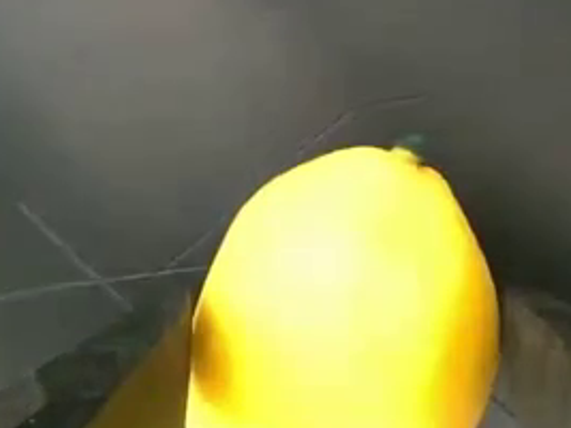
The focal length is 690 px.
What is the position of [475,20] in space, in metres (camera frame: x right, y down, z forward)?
(0.039, -0.040, 0.141)

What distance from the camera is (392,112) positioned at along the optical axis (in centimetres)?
14.3

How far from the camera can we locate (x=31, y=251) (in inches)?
5.91

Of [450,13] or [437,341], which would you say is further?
[450,13]

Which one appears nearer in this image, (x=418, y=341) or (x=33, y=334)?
(x=418, y=341)

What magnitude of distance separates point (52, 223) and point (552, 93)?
109 millimetres

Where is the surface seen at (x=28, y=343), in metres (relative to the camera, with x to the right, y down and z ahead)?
(-0.056, 0.028, 0.151)

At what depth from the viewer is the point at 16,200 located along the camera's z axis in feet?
0.491

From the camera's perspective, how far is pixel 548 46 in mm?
141

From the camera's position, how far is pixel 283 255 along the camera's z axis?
107 mm

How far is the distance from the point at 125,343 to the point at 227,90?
0.075 m

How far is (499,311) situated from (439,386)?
0.069 feet

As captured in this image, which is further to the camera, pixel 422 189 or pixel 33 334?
pixel 33 334

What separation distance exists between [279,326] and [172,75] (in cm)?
6.7

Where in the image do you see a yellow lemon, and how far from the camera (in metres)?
(345,339), 0.101 metres

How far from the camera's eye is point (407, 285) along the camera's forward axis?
0.104 meters

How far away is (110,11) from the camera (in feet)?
0.481

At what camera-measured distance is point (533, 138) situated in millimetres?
142
